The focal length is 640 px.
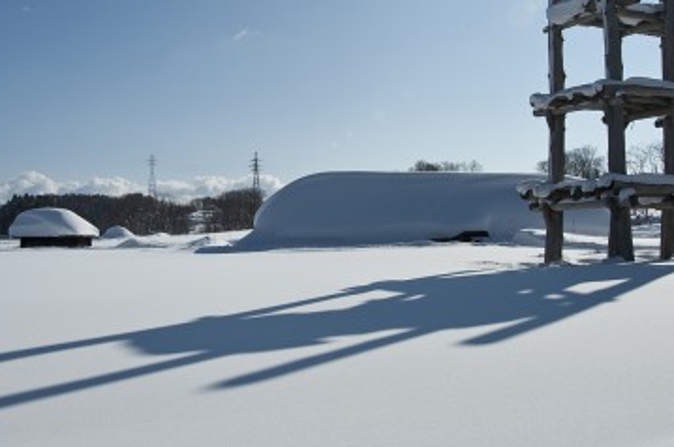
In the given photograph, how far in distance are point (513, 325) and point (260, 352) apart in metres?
2.08

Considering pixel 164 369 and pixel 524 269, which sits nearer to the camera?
pixel 164 369

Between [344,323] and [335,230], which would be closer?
[344,323]

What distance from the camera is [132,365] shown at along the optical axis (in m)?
3.84

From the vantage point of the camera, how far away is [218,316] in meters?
5.70

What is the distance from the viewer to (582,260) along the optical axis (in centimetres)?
1229

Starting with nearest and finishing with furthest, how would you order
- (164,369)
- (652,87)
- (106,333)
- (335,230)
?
(164,369)
(106,333)
(652,87)
(335,230)

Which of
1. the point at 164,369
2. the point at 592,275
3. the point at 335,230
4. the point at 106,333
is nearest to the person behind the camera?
the point at 164,369

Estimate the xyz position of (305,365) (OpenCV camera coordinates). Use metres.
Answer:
(-0.20, 0.84, 3.87)

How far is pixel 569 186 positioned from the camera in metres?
11.5

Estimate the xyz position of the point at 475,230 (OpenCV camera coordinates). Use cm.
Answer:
(557, 24, 2731)

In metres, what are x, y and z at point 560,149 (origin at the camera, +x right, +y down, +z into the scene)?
(4.04, -1.37, 12.39)

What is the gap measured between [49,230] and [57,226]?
1.69 feet

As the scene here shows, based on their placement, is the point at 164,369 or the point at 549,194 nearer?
the point at 164,369

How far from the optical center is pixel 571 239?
22.3 meters

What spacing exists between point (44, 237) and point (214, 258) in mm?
28145

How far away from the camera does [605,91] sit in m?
10.9

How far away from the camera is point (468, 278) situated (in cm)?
868

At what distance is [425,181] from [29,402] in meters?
26.4

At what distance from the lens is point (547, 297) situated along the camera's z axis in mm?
6737

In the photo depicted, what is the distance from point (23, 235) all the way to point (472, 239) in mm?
27047

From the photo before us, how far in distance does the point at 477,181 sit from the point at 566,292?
75.1 feet

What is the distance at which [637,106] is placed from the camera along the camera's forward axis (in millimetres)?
11957
